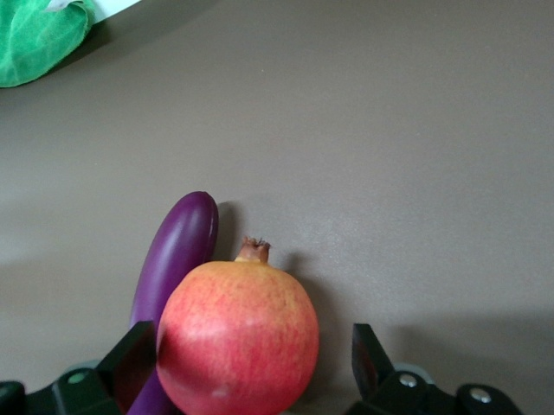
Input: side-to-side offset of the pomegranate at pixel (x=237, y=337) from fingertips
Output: left by 0.006 m
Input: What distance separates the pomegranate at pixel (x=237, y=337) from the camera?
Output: 0.136 m
